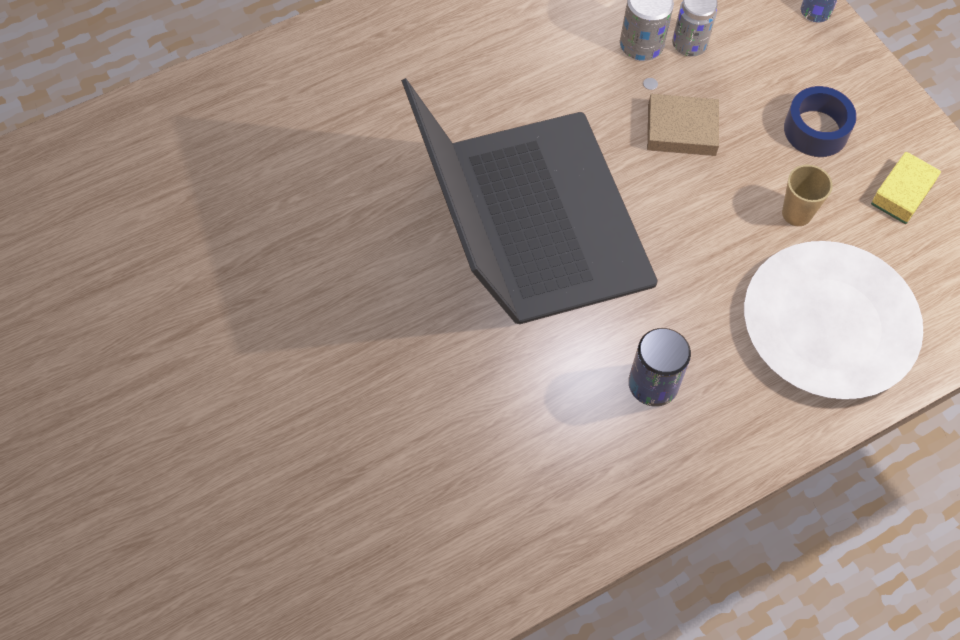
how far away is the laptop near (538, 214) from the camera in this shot It's about 2.13 m away.
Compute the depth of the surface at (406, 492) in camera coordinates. 1.92 m, roughly.
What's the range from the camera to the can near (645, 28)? About 2.21 m.
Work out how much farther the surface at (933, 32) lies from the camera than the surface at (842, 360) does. Roughly 1.35 m farther from the camera.
